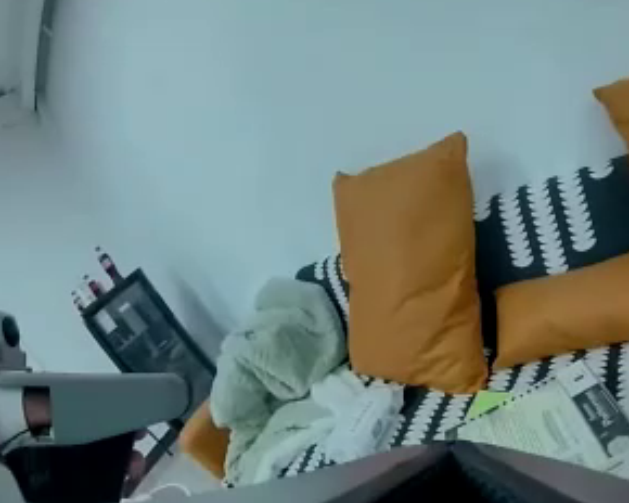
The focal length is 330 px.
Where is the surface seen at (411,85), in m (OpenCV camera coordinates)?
(0.188, -0.371, 0.670)

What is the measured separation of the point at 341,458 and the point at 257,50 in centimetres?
103.2

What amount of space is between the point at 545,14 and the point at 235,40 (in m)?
0.831

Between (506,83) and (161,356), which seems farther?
(161,356)

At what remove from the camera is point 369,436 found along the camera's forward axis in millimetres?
572

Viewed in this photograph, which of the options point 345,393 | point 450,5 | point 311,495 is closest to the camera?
point 311,495

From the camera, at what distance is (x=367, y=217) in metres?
0.689

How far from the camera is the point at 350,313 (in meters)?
0.803

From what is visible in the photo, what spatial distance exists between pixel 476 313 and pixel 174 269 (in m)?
1.906

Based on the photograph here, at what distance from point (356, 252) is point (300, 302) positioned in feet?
1.287

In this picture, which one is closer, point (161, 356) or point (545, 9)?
point (545, 9)

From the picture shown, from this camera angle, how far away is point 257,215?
125.8cm

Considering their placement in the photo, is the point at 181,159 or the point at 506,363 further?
the point at 181,159

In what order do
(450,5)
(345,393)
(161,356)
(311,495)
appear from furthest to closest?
(161,356) → (345,393) → (450,5) → (311,495)

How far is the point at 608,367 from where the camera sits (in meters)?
0.358

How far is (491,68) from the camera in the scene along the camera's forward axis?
0.537m

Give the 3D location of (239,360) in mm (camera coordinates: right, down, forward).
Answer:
(-217, 294, 926)

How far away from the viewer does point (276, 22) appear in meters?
0.822

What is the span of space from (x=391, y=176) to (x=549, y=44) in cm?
40.1

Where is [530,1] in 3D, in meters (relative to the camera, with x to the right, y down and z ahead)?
(0.337, -0.478, 0.431)

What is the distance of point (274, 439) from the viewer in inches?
30.97

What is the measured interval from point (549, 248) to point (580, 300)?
0.477 feet

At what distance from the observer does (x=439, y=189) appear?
1.887ft
